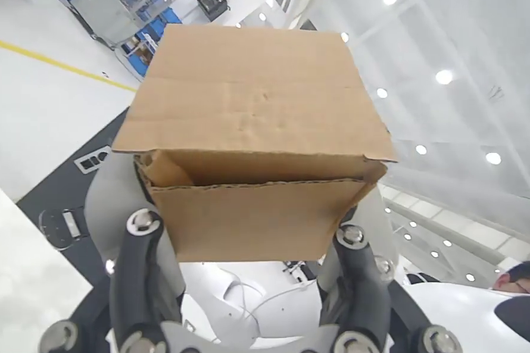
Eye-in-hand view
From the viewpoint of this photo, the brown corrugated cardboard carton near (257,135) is 8.7 cm away.
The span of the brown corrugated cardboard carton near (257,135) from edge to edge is 8.4 cm.
